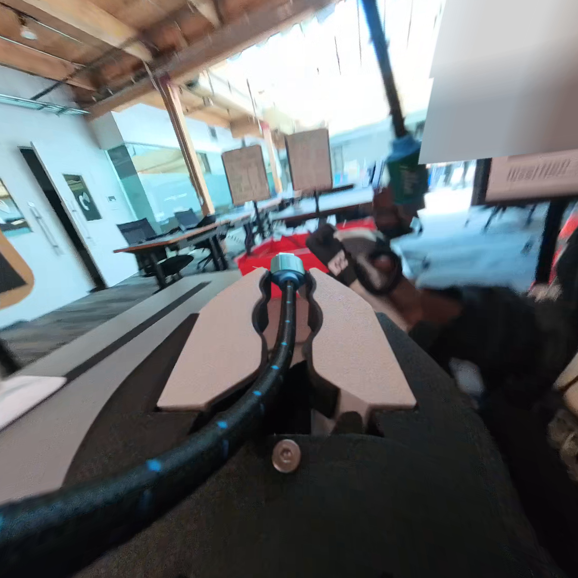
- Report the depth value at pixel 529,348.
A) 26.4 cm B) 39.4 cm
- A
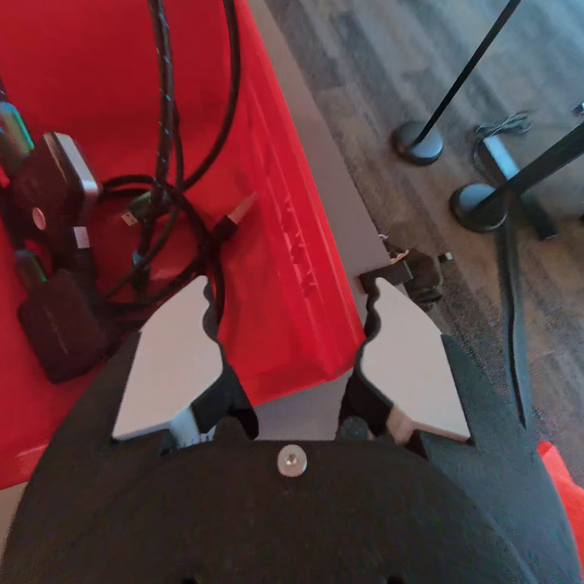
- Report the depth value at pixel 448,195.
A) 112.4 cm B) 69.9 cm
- A
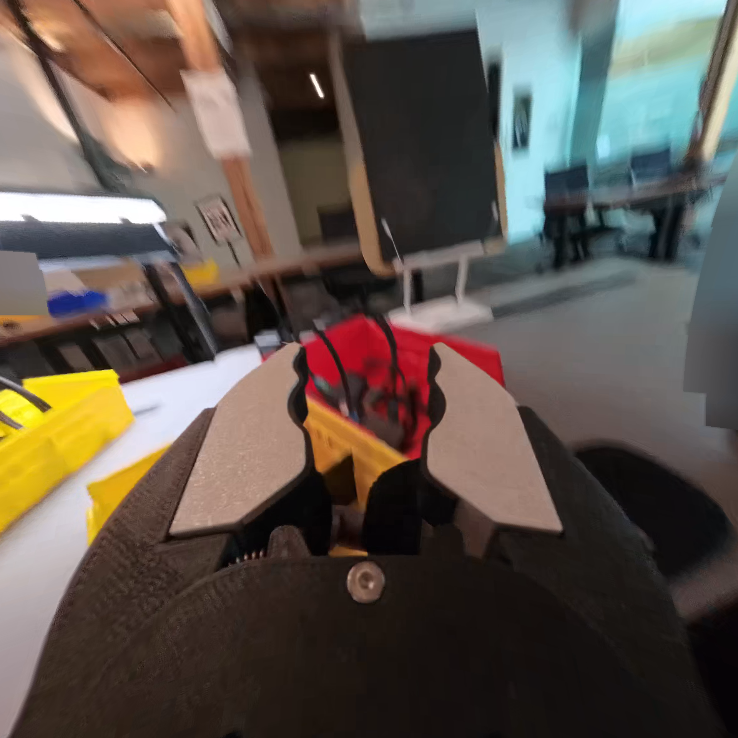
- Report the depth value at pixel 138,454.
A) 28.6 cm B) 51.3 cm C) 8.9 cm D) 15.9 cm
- B
